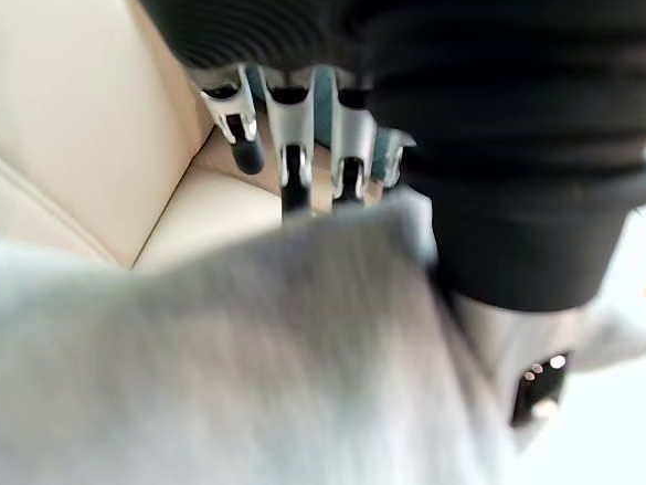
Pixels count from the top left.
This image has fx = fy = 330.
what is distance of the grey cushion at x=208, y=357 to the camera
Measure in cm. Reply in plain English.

The distance between the lens and the grey cushion at x=208, y=357 is 7.7cm.

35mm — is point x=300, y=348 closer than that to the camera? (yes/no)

no

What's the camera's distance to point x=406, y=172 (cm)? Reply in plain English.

The camera sees point x=406, y=172 at a depth of 6.8cm.

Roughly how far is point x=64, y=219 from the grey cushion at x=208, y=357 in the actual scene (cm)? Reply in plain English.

The segment joining point x=64, y=219 and the grey cushion at x=208, y=357 has a length of 31.6cm.

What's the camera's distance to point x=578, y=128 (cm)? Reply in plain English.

Point x=578, y=128 appears at a camera distance of 4.8cm.

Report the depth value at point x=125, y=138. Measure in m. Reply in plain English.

The distance from the camera to point x=125, y=138 is 0.360m.

